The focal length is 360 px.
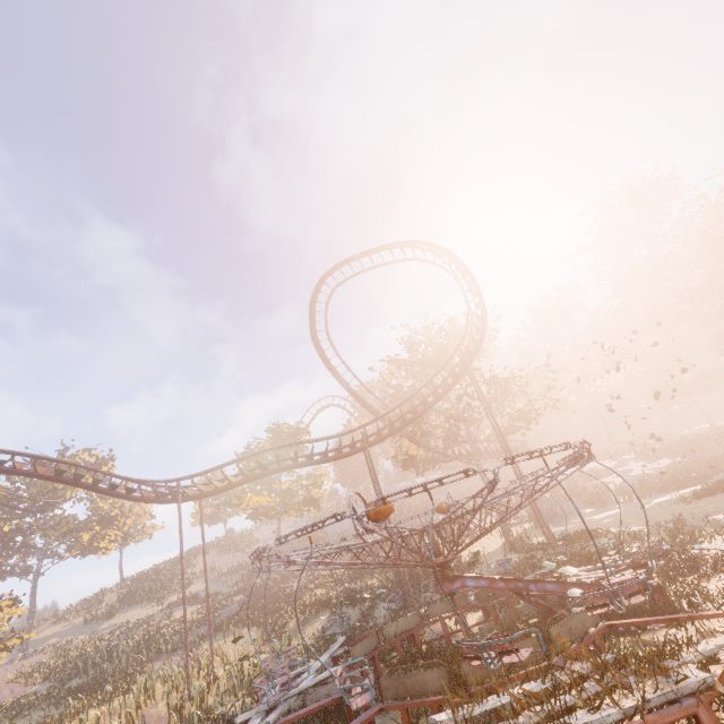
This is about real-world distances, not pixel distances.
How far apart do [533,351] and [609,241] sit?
2332 centimetres

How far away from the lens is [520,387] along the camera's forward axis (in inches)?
1241

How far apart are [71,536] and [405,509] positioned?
42.3 meters

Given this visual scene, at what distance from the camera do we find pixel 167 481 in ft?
64.6

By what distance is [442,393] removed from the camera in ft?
74.5

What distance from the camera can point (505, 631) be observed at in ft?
33.4

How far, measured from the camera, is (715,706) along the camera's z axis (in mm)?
5203

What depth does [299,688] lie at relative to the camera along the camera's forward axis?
9.25 m

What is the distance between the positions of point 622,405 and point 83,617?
93.7 meters

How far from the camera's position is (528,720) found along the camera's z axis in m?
4.87

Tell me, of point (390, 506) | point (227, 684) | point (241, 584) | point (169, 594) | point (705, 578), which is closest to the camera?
point (390, 506)

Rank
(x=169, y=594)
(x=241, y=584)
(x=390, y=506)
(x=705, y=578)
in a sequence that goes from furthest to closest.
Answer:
(x=169, y=594) > (x=241, y=584) > (x=705, y=578) > (x=390, y=506)

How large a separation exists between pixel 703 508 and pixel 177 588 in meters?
52.8

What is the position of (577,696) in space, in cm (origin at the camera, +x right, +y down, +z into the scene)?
(302, 469, 507)

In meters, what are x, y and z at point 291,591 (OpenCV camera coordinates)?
(-6.22, 20.14, 31.83)

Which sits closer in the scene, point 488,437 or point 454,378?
point 454,378

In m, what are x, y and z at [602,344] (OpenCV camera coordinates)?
(15.30, -1.12, 23.05)

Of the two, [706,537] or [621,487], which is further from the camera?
[621,487]

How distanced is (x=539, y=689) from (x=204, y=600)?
41.2 metres

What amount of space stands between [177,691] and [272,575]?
81.7ft

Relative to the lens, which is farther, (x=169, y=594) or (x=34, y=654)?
(x=169, y=594)

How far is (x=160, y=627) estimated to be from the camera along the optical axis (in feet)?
105

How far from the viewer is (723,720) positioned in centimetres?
482
